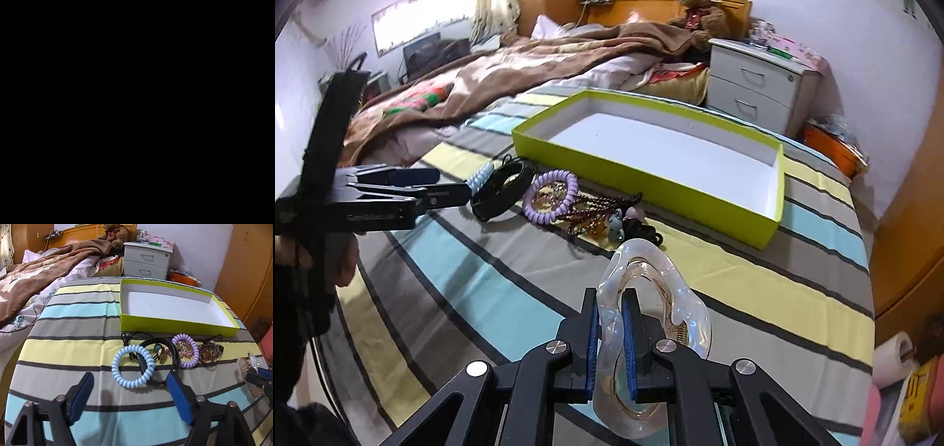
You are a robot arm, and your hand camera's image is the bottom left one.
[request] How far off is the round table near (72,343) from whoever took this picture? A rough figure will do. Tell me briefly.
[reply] 168 millimetres, roughly.
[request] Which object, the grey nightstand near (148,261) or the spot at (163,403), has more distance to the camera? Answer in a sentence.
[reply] The grey nightstand near (148,261) is deeper.
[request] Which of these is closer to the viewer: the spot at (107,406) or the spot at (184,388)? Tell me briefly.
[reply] The spot at (184,388), I think.
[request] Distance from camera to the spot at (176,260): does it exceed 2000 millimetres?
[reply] no
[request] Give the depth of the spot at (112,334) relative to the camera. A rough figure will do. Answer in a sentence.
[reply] It's about 190 millimetres away.
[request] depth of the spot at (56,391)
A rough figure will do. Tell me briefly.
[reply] 115 millimetres.
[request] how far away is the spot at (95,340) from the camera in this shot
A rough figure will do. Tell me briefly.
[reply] Somewhere near 178 millimetres.
